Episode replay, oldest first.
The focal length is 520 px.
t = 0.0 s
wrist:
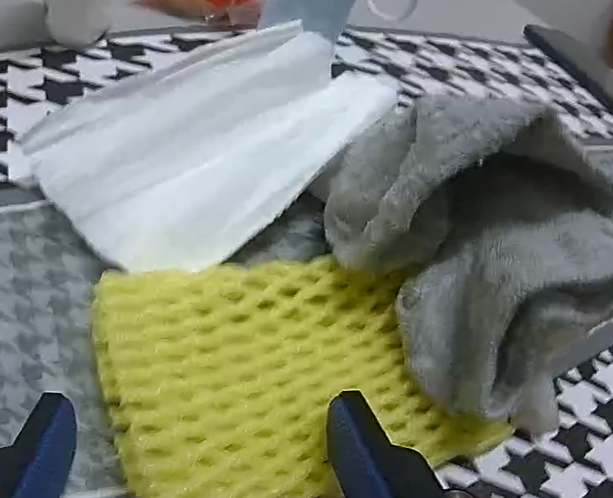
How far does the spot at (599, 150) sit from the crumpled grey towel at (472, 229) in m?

0.223

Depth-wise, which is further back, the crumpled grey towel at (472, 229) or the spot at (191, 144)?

spot at (191, 144)

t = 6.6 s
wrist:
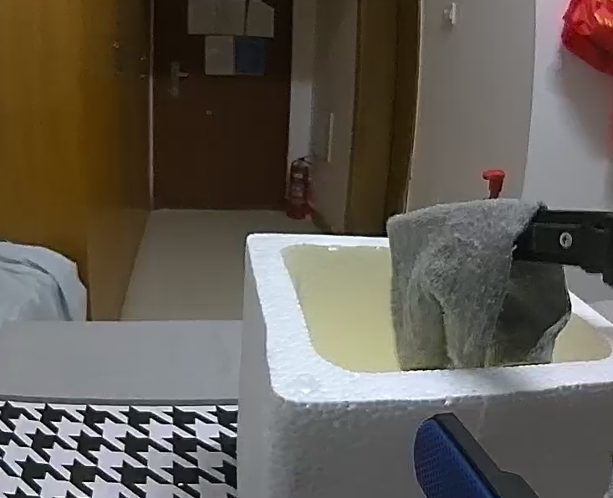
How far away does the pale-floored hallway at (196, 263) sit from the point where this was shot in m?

2.798

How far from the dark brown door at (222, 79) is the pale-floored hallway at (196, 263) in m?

1.569

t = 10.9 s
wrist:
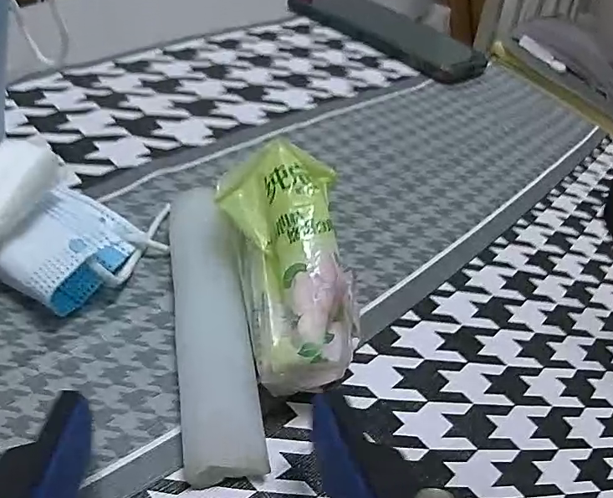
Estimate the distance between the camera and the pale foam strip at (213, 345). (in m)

0.147

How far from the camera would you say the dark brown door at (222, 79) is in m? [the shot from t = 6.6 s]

3.622

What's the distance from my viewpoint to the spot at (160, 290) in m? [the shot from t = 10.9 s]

0.170

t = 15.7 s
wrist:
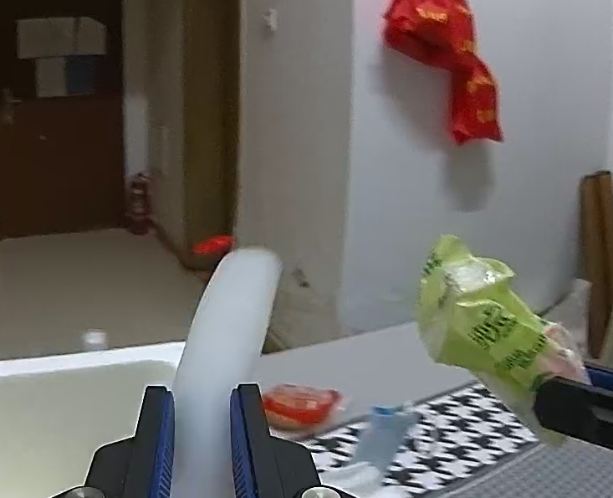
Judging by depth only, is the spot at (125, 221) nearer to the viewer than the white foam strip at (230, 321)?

No.

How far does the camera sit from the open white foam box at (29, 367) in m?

0.258

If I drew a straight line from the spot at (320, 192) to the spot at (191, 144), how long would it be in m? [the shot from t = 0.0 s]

0.048

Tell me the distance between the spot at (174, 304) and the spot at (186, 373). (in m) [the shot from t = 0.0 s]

0.019

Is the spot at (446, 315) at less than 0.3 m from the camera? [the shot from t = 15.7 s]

Yes.

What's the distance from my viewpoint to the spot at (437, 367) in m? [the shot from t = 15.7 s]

0.613

